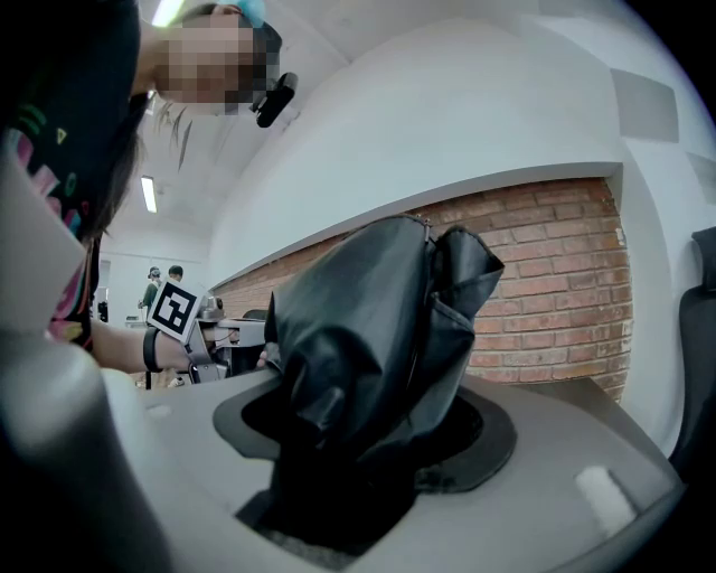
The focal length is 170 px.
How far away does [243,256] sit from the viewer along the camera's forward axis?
4.808 feet

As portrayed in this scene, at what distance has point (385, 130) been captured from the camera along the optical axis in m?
0.57

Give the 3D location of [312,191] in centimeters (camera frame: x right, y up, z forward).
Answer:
(-25.5, 49.0, 82.3)

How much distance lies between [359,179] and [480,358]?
32.19 inches

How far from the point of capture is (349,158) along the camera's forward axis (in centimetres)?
67.7

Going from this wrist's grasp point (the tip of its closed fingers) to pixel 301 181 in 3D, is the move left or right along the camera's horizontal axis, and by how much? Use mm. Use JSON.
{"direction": "left", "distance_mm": 349}

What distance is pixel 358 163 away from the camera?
644 millimetres

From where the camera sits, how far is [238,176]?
7.090 ft

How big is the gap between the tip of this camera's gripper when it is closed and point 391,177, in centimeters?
63.6

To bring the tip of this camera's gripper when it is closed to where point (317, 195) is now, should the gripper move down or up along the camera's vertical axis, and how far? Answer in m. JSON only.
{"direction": "up", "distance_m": 0.506}

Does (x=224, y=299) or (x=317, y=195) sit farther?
(x=224, y=299)

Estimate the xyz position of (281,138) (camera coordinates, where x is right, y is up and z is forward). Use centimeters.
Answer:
(-76.3, 140.2, 124.0)

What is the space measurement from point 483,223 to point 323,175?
76.9 centimetres

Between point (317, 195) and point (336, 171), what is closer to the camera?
point (336, 171)

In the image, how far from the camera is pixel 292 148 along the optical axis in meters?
1.05

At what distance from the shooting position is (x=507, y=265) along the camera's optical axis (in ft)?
1.44

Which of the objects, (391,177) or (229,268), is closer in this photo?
(391,177)

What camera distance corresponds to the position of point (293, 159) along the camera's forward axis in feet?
3.30

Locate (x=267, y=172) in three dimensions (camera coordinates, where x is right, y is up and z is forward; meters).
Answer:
(-0.857, 1.023, 1.284)

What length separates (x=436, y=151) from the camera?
0.45m

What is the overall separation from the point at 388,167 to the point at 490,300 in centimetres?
59.6

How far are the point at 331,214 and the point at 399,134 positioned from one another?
0.44 m

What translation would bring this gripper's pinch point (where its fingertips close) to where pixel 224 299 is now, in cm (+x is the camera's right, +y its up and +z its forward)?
(-236.0, -23.9, 234.9)

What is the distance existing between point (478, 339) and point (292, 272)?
1112mm

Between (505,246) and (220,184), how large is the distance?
3832 millimetres

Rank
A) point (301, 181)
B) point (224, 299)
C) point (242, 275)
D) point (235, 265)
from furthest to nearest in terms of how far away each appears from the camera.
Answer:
point (224, 299), point (242, 275), point (235, 265), point (301, 181)

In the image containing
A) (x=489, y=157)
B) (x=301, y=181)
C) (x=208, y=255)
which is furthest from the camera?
(x=208, y=255)
